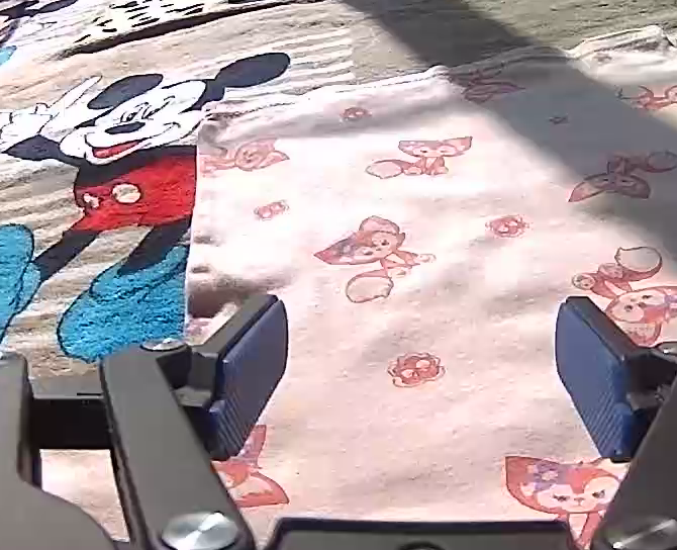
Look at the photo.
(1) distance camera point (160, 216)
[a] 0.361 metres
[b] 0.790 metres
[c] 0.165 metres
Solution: [a]
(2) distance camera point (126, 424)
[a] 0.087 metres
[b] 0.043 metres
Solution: [a]
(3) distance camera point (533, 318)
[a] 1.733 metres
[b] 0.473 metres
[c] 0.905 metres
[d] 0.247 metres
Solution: [d]
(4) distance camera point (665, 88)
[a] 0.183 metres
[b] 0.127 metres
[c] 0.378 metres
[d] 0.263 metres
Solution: [c]
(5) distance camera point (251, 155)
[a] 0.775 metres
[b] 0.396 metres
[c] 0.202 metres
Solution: [b]
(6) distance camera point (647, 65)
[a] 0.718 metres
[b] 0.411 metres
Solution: [b]
